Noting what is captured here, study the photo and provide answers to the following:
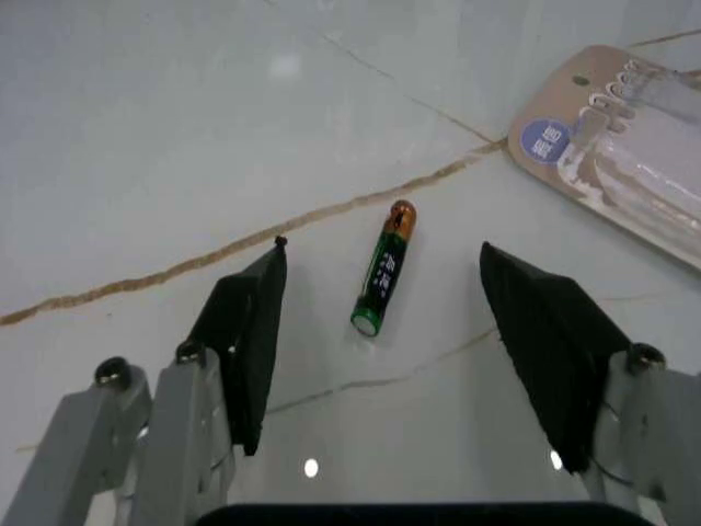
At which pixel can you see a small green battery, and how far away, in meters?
(381,279), 0.119 meters

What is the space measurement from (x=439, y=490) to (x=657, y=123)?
0.537ft

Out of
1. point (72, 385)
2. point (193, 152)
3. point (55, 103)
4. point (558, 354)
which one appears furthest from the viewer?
point (55, 103)

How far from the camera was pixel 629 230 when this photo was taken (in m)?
0.13

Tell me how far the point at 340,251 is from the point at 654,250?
114 mm

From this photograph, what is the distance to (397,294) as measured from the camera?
124mm

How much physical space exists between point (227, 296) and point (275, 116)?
101 millimetres

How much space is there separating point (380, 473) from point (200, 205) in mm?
110

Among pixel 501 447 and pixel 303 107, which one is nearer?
pixel 501 447

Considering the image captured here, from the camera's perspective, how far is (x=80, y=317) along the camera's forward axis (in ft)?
0.42

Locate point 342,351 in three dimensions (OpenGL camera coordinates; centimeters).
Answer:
(-0.1, -2.1, -11.5)

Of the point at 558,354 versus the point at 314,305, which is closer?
the point at 558,354

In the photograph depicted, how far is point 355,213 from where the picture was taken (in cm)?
14.5

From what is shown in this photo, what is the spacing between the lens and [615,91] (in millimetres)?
173

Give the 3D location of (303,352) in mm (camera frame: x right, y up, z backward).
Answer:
(-13, -21, -116)

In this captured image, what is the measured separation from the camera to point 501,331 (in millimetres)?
115

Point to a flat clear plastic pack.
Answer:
[629, 153]

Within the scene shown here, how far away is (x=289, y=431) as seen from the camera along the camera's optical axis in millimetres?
104

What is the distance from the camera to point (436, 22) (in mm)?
220
